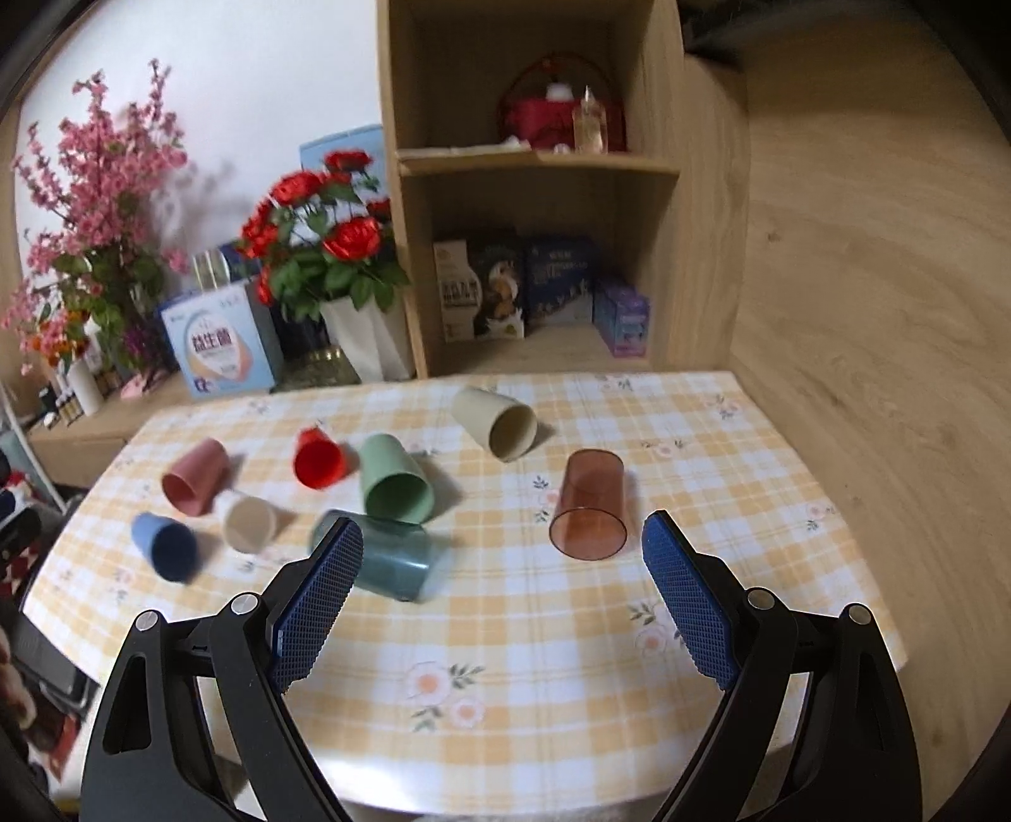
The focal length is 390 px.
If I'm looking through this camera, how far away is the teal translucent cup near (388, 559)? About 27.8 centimetres
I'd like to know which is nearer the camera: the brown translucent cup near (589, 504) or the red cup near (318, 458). The brown translucent cup
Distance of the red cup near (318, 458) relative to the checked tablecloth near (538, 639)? About 32.1 centimetres
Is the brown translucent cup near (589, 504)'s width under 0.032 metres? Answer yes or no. No
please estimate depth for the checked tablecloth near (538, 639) About 27.3 centimetres
